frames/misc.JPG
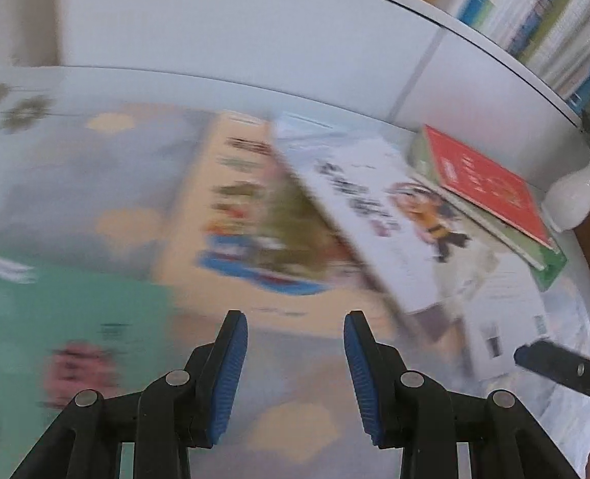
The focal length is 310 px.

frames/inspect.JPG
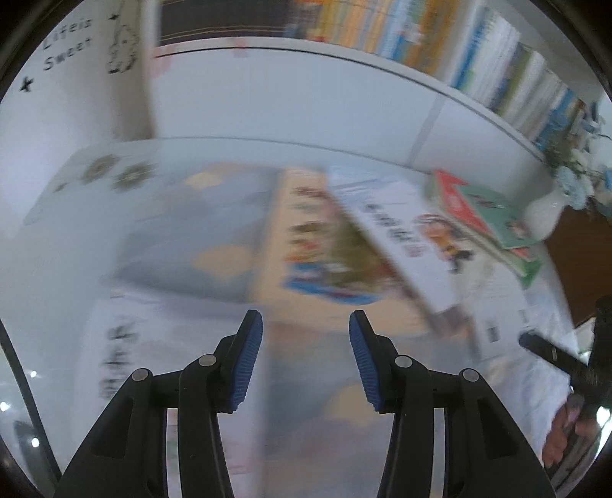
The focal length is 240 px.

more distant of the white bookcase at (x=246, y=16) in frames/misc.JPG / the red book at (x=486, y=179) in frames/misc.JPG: the red book
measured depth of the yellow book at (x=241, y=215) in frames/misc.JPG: 9.1 in
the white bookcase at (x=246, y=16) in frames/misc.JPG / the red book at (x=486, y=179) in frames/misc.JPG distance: 15.3 in
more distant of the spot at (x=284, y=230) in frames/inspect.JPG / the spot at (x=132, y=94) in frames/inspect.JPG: the spot at (x=132, y=94) in frames/inspect.JPG
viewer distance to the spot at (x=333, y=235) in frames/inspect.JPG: 9.8 in
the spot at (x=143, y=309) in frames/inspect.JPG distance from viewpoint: 6.7 in
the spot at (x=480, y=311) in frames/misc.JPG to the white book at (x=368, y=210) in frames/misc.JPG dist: 5.6 in
